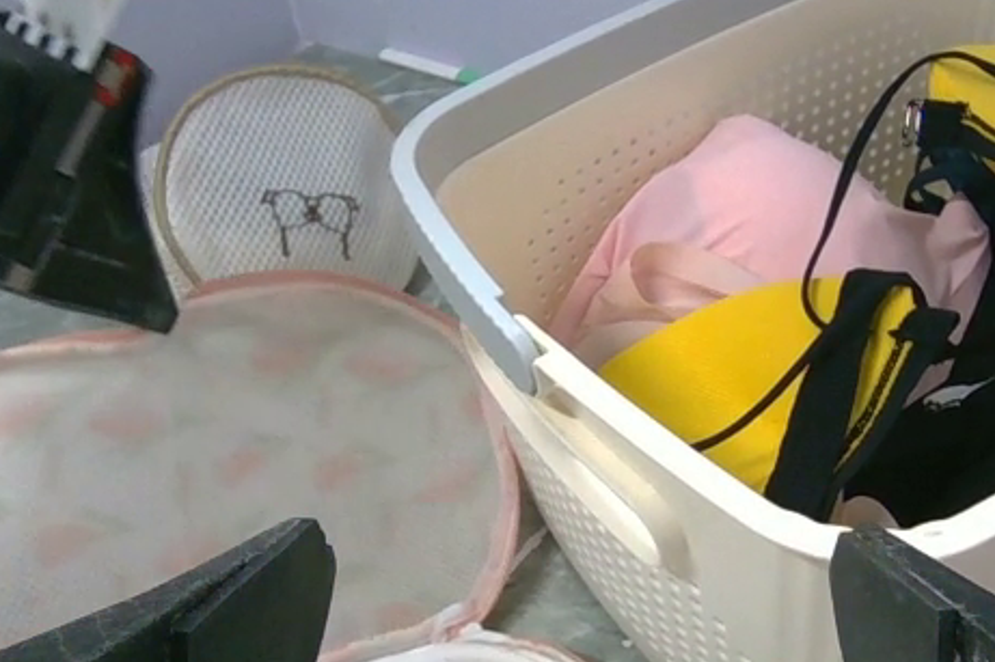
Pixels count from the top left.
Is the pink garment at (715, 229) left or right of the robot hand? Right.
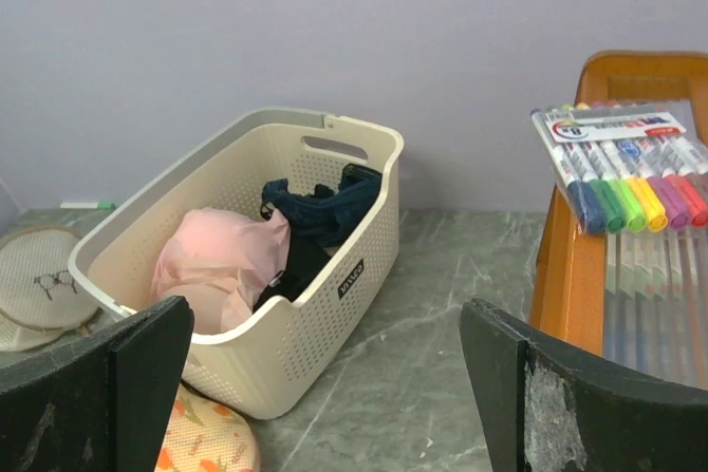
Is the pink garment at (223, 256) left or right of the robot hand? Left.
